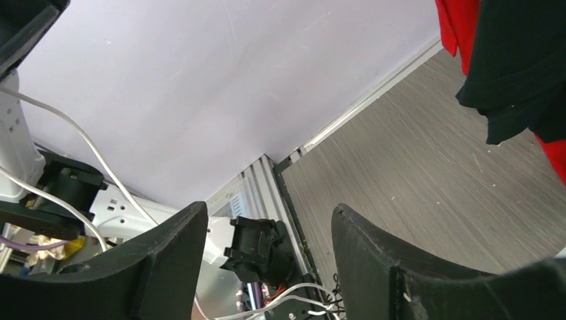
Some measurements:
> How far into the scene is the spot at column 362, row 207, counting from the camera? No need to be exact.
About 55 cm.
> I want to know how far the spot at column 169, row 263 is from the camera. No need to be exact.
About 9 cm.
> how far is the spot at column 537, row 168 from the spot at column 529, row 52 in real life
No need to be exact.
About 30 cm.
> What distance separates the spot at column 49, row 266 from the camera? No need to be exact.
About 322 cm.
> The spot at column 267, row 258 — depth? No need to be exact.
About 49 cm.
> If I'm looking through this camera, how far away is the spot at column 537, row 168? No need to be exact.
About 42 cm.
